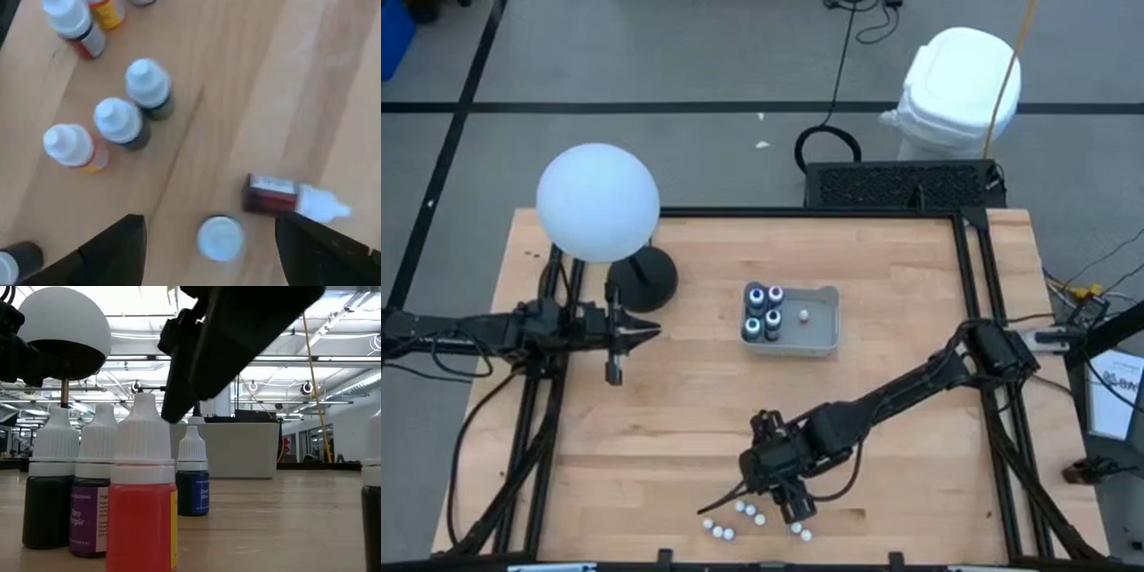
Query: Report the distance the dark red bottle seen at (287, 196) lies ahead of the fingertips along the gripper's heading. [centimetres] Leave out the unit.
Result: 3.2
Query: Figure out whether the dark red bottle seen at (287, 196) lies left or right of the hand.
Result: right
